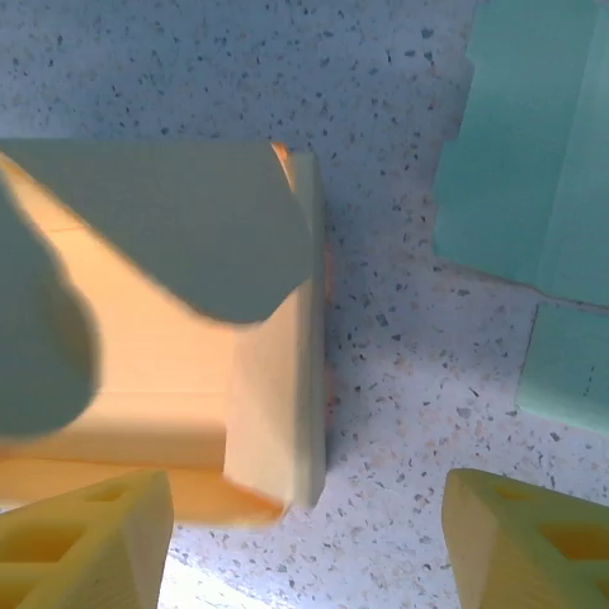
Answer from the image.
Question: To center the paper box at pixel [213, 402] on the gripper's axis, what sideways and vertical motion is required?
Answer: 3.3 cm to the left, 3.9 cm down.

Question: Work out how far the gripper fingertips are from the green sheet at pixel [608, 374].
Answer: 10.8 cm.

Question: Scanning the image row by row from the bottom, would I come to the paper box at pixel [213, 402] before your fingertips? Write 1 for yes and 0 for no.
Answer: 0.

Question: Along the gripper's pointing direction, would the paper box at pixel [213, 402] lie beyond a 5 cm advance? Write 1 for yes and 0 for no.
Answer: 1

